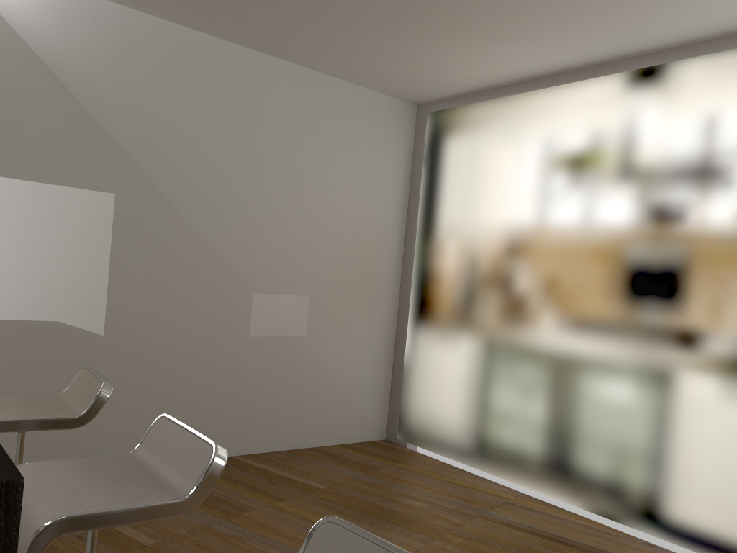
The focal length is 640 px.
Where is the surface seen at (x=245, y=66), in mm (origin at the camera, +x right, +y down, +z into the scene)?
(-819, -1400, 4261)

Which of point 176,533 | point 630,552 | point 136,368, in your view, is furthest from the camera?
point 136,368

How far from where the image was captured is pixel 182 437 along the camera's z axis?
1.66m

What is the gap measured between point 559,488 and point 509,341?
972 mm

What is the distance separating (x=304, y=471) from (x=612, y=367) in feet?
6.67

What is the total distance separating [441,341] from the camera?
4796 mm

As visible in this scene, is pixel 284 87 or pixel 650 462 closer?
pixel 650 462

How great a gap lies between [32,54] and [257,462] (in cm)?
279

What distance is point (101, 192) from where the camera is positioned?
12.2ft

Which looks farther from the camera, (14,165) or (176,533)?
(14,165)

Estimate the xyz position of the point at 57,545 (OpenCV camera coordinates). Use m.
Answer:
(-1.36, 1.17, 2.79)

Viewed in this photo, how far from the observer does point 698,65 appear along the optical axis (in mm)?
3469

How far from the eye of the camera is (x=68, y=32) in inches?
141

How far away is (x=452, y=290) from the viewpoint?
4.75m

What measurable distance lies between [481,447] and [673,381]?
1.45 m

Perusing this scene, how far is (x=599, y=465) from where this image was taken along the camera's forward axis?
147 inches

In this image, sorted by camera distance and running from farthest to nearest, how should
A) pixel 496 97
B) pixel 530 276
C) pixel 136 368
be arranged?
pixel 496 97 → pixel 530 276 → pixel 136 368

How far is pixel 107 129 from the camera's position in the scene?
12.2 feet

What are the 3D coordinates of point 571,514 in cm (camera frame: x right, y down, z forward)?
(122, 143, 383)

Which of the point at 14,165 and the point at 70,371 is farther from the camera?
the point at 70,371

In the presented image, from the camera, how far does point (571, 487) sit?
3.86 m

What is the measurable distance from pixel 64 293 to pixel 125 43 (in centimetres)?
151

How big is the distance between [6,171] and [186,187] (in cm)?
100
